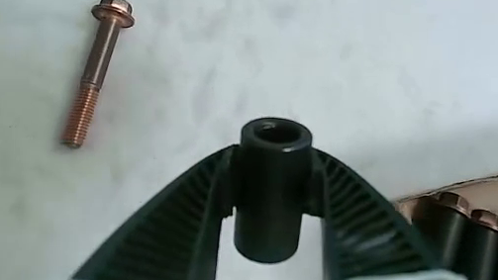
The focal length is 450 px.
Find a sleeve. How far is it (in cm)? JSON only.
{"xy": [269, 196], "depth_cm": 12.2}
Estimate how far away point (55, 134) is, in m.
0.20
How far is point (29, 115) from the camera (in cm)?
20.3
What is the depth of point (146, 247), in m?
0.09
